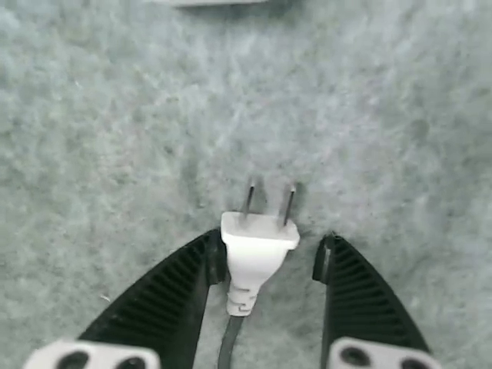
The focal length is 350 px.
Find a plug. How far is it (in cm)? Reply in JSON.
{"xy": [258, 240], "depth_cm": 10.9}
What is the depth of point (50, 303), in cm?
13.4
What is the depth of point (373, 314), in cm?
8.8
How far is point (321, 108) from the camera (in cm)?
9.9
